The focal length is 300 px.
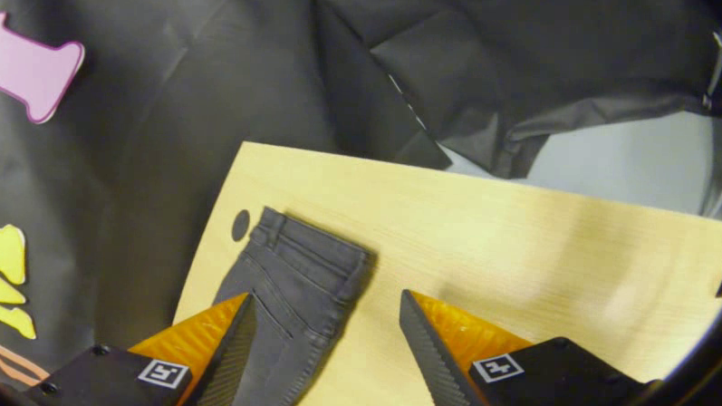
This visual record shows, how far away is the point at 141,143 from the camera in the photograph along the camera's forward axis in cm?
40.6

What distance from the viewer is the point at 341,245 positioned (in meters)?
0.248

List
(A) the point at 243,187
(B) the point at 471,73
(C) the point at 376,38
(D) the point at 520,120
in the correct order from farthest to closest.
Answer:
(D) the point at 520,120
(B) the point at 471,73
(C) the point at 376,38
(A) the point at 243,187

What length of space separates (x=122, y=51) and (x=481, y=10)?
78.1cm

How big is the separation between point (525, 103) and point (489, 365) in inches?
37.06

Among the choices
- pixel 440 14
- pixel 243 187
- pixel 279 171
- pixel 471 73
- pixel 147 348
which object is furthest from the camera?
pixel 471 73

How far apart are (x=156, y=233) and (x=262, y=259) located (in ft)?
1.051

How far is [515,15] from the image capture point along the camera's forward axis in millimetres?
492

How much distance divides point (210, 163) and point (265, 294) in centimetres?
37.2

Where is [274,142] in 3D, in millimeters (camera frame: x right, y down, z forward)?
(-184, -146, 593)

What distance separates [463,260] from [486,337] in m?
0.103

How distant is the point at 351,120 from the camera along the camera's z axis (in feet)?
2.340

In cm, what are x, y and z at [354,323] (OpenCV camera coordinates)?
(-0.3, 11.7, 23.1)

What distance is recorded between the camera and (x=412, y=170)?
24.7cm

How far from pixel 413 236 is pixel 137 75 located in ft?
1.771

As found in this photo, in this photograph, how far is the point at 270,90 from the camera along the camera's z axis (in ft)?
1.762

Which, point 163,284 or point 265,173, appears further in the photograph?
point 163,284

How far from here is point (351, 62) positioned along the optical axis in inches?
25.78

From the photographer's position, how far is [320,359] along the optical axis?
220 millimetres

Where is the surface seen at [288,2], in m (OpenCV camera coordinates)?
(-0.141, -0.486, 0.468)

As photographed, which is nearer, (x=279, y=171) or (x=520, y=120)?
(x=279, y=171)

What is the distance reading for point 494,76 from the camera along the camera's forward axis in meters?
0.707
